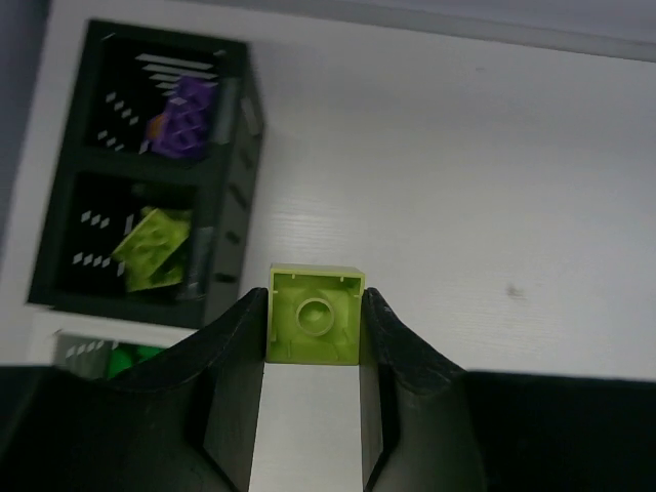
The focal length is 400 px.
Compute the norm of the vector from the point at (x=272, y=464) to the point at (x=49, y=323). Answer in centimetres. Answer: 22.3 cm
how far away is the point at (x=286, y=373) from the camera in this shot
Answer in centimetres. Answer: 36.6 cm
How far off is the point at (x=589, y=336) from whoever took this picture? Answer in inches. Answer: 15.0 in
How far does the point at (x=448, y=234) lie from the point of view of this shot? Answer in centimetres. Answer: 38.8 cm
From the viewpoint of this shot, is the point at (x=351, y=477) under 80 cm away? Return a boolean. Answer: true
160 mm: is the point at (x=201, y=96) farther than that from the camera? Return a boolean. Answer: true
